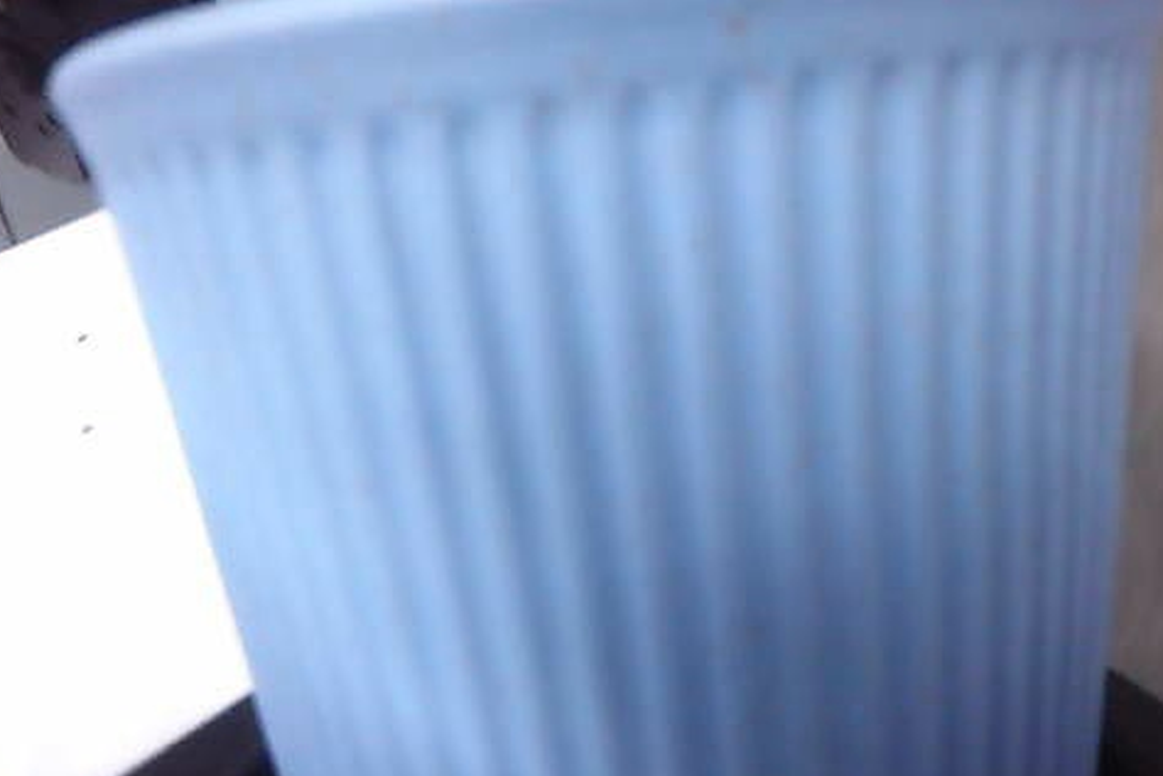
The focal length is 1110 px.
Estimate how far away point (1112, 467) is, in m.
0.079
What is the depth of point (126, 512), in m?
0.444
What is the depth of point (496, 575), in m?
0.066
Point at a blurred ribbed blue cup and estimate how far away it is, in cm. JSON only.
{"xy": [644, 489], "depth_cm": 6.3}
